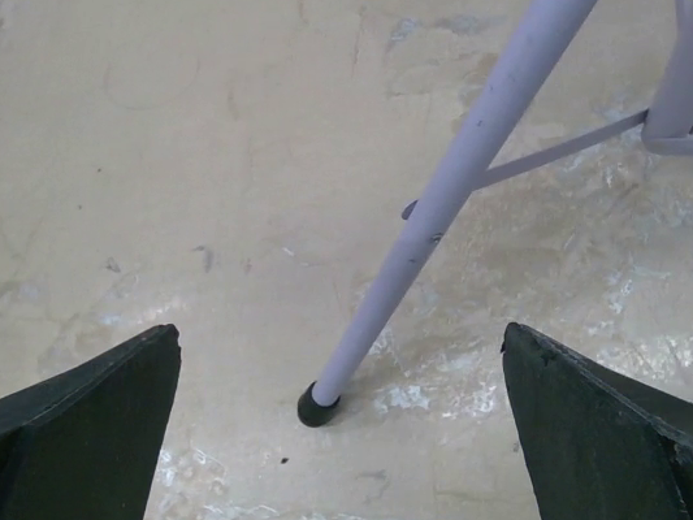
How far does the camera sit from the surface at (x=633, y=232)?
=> 29.1 cm
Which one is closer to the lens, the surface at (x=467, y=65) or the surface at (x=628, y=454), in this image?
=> the surface at (x=628, y=454)
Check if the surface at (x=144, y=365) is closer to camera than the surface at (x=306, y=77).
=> yep
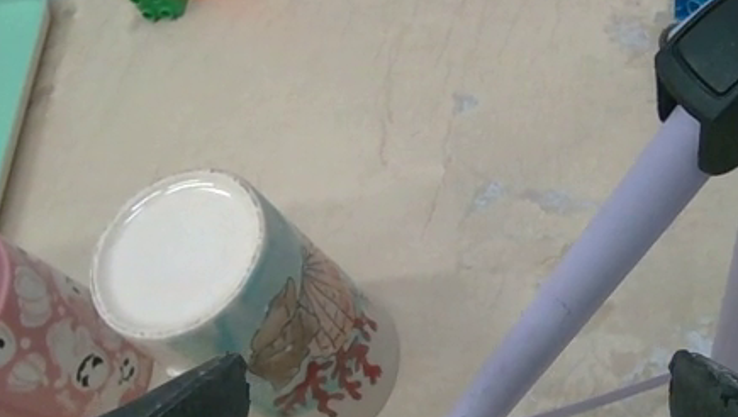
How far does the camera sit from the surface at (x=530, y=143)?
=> 42.9 cm
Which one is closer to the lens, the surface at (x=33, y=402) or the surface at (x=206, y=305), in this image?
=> the surface at (x=206, y=305)
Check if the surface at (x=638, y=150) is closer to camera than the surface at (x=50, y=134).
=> yep
